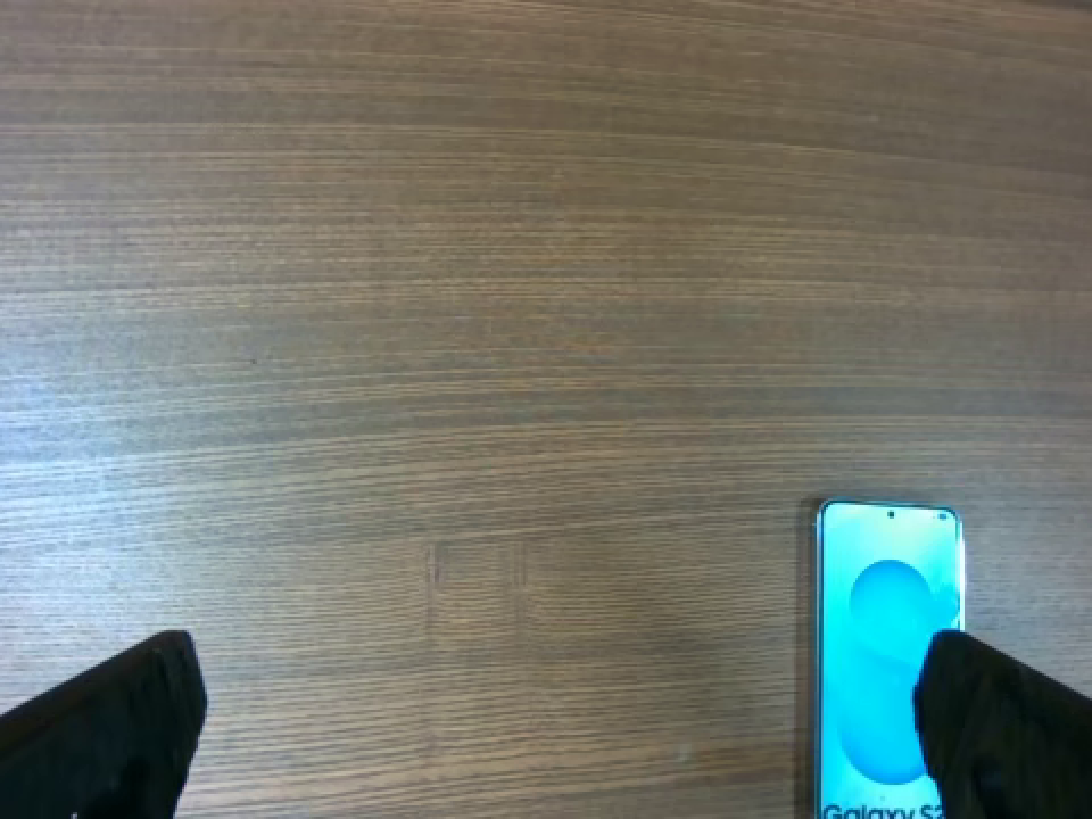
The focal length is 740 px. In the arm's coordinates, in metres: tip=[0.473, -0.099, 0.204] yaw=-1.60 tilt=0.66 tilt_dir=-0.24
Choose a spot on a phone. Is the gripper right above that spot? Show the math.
Phone: pixel (890, 544)
Spot straight below the gripper: (476, 586)
Offset right in the image: about 0.185 m
Offset up in the image: about 0.019 m
Image right, in the arm's axes = (cos(yaw), sin(yaw)) = (cos(-1.60), sin(-1.60)) = (-0.029, -1.000)
Image up, in the arm's axes = (-sin(yaw), cos(yaw)) = (1.000, -0.029)
Move = offset right * image right + offset up * image up = 0.185 * (-0.029, -1.000) + 0.019 * (1.000, -0.029) = (0.014, -0.186) m
Goal = tip + move = (0.473, -0.099) + (0.014, -0.186) = (0.487, -0.285) m
Distance to move = sqrt(0.014^2 + (-0.186)^2) = 0.187 m
Lined up (within 0.02 m)? 0.187 >= 0.02, so no
